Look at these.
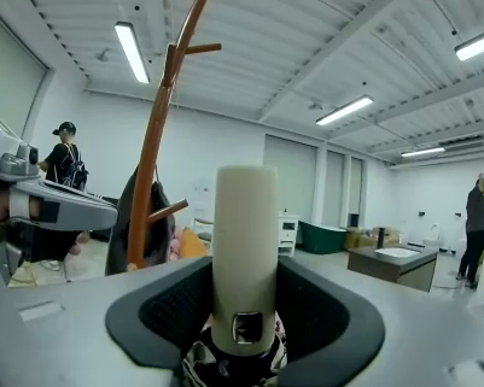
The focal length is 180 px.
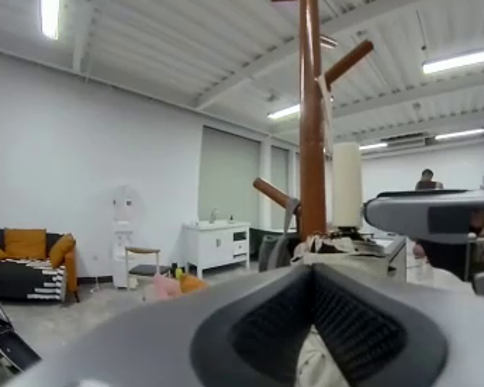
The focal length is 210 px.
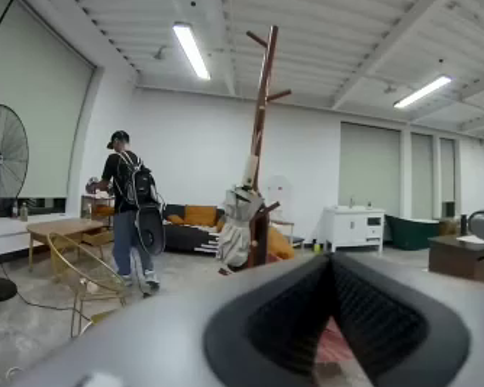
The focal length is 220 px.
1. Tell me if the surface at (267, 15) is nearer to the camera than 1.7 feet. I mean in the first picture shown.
no
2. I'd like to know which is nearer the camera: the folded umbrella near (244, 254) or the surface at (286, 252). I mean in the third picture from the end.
folded umbrella near (244, 254)
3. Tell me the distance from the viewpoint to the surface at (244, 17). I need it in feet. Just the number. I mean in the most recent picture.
6
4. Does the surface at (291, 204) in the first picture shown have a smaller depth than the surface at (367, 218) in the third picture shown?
no
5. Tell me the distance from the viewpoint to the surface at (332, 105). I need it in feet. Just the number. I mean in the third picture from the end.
9
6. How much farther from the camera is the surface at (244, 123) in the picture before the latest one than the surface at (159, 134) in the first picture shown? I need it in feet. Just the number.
12
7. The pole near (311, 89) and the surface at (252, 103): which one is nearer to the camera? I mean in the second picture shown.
pole near (311, 89)
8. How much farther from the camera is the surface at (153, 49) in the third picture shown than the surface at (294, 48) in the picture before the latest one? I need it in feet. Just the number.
4
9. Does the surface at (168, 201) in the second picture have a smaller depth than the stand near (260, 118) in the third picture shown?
no
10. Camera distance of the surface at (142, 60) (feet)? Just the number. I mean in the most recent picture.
11
